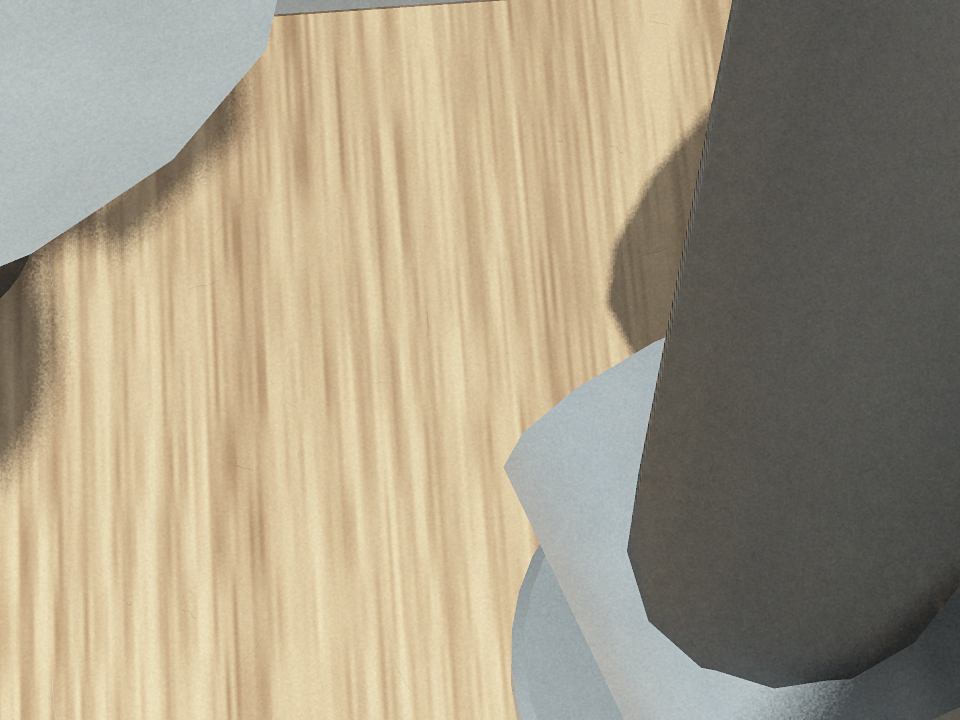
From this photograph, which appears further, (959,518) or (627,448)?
(627,448)

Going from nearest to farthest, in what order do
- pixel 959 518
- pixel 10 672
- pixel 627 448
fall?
1. pixel 959 518
2. pixel 627 448
3. pixel 10 672

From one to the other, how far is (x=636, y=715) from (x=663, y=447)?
0.458ft

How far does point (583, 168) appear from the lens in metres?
0.806

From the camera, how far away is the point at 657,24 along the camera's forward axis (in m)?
0.826

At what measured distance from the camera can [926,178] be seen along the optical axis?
28.7 cm

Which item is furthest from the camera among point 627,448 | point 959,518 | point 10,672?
point 10,672

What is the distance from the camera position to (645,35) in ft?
2.703

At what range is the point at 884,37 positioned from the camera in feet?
0.876

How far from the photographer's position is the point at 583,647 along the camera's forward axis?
0.712 meters

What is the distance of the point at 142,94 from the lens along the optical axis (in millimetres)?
279

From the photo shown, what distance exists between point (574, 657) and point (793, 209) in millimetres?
404

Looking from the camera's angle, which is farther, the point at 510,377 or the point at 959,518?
the point at 510,377

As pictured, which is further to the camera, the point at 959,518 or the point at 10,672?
the point at 10,672

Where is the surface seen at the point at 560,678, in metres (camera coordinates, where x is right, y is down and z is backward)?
(0.025, 0.100, -0.708)

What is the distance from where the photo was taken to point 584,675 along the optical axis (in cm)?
70.9

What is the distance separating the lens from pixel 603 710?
0.705 metres

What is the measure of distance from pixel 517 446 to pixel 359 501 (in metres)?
0.156

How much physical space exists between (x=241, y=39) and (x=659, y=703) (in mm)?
343

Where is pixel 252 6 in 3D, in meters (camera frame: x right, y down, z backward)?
(-0.027, -0.043, -0.271)

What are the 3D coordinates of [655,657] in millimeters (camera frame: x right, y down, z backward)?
(46, 77, -585)

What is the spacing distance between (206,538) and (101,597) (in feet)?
0.131

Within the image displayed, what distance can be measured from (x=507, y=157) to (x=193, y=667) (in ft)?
0.697
